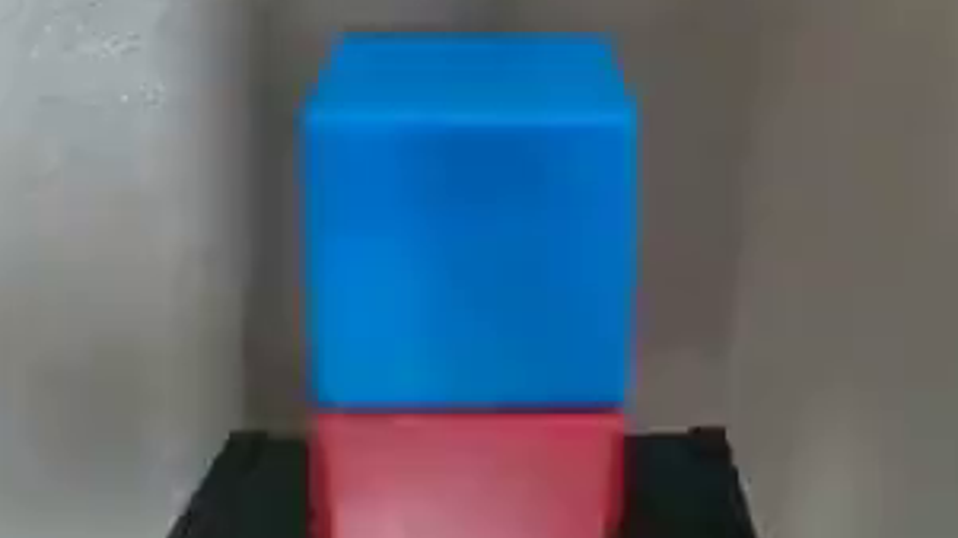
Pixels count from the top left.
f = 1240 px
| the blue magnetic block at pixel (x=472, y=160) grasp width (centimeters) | 3.3 |
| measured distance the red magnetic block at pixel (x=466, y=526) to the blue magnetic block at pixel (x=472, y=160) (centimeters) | 3.9 |
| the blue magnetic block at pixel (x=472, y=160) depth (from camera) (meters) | 0.123 |
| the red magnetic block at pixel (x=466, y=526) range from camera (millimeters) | 128 |
